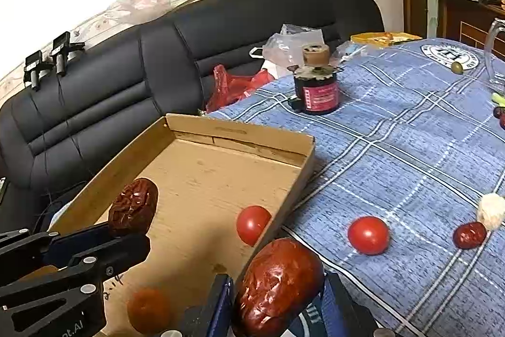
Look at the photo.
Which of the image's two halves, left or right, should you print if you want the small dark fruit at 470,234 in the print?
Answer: right
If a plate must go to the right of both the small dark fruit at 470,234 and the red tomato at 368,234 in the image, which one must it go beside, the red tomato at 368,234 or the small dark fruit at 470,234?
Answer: the small dark fruit
